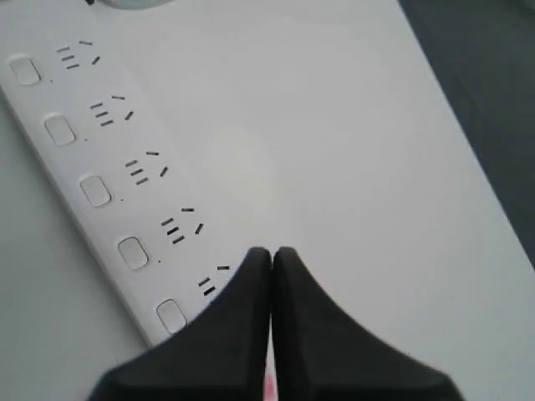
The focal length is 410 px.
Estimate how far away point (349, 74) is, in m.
0.389
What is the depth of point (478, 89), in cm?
64.4
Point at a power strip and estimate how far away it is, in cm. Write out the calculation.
Location: (109, 154)
Opposite edges: (56, 186), (161, 123)
Span in pixels = √((161 − 56)² + (186 − 123)²) = 122 px
Actual span ≈ 7.4 cm
Depth = focal length × actual span ÷ span in pixels = 410 × 7.4 ÷ 122 = 24.9 cm
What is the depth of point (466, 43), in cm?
63.2
